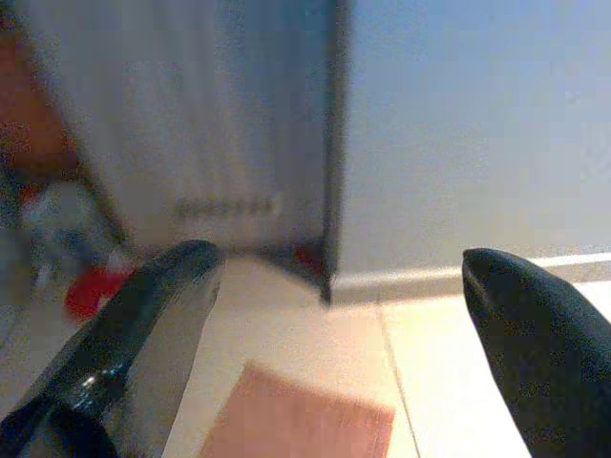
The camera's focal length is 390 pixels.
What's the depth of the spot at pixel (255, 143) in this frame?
83.0 cm
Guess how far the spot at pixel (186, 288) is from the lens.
7.7 cm
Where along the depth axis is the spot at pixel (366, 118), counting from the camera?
64.0 cm
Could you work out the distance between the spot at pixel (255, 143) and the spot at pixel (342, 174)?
22.0 cm
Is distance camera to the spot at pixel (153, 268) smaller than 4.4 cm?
No
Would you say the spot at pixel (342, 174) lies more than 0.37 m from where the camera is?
Yes
